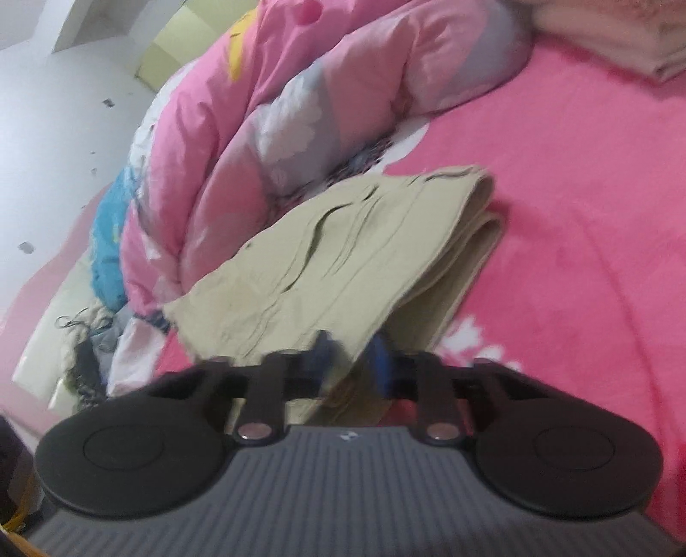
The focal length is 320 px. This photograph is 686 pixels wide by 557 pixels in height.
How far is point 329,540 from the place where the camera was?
0.035 meters

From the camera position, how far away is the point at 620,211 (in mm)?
130

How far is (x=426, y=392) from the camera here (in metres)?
0.074

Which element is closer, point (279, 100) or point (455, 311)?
point (455, 311)

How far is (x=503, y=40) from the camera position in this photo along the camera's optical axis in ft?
0.778

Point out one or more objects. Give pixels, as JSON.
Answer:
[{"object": "folded trousers", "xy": [326, 266]}]

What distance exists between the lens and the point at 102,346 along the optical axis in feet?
2.552

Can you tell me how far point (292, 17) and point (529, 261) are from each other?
408 mm

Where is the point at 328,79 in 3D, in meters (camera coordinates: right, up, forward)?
(-0.024, 0.217, 0.306)

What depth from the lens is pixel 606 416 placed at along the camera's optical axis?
0.053 m

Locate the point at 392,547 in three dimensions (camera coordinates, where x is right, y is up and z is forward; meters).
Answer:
(0.006, -0.038, 0.033)

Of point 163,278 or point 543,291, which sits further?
point 163,278

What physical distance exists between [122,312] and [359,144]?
77.4cm

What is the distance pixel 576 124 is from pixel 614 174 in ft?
0.250

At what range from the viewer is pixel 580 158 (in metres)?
0.173

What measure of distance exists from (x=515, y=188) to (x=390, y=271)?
0.135m

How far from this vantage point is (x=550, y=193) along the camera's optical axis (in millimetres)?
178

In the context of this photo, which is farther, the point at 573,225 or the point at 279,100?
the point at 279,100
